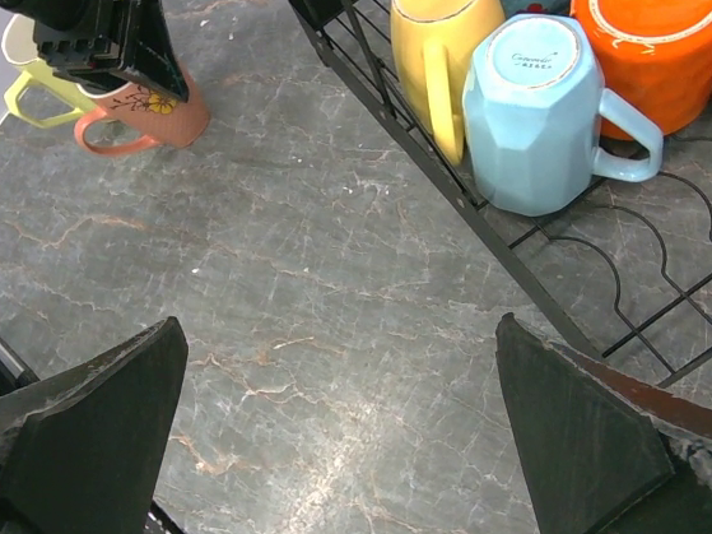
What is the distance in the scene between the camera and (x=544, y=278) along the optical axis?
38.1 centimetres

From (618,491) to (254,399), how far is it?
36.0 cm

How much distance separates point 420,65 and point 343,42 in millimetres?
186

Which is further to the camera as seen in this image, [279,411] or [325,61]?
[325,61]

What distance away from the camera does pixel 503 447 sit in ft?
1.156

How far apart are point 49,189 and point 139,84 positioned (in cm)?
23.4

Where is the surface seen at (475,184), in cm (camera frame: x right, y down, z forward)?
(8.2, -5.7, 38.0)

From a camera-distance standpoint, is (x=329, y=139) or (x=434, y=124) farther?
(x=329, y=139)

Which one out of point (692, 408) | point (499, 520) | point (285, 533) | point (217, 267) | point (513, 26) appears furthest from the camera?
point (217, 267)

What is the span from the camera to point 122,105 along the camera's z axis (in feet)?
1.469

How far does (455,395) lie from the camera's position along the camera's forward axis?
1.223 feet

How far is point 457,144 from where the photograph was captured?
14.29 inches

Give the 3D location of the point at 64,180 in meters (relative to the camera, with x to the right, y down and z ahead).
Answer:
(-0.307, -0.091, 0.571)

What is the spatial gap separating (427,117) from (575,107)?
11.4 cm

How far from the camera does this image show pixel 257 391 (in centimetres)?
41.9

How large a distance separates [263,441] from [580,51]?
32.4cm

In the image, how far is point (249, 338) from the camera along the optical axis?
438mm

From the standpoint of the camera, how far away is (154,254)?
0.498 metres

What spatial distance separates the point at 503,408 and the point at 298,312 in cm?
16.8

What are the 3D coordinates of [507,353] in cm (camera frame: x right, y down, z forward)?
(3.8, 2.2, 13.9)

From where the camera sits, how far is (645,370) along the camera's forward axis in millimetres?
342

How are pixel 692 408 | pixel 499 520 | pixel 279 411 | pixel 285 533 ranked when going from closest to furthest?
pixel 692 408
pixel 499 520
pixel 285 533
pixel 279 411

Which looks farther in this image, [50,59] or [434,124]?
[50,59]
